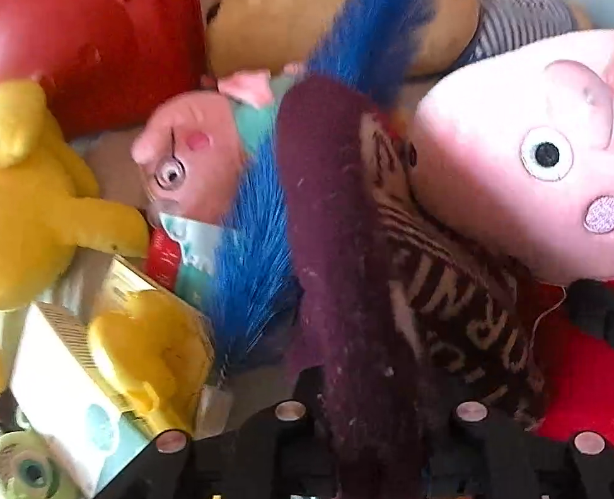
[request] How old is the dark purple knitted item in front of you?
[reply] I can't tell its age from the photo.
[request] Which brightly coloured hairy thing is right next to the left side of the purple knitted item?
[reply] The blue hair-like tuft
[request] How much distance separates the camera from point (x=234, y=7), in inches? A rough figure will do.
[reply] 12 inches.
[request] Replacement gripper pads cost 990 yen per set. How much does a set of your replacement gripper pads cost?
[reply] 990 yen
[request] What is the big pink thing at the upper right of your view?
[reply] A pink plush toy's head
